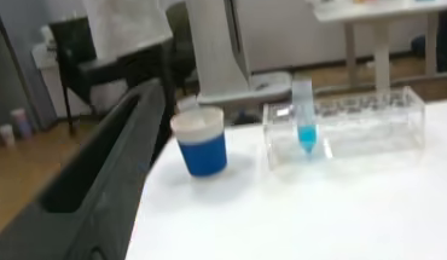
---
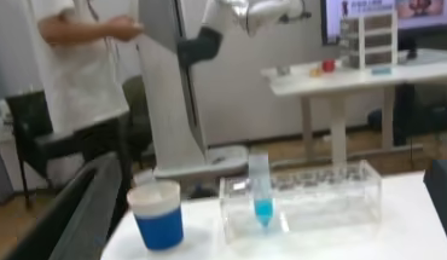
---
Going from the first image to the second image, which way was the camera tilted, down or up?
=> up
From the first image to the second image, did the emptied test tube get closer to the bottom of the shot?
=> yes
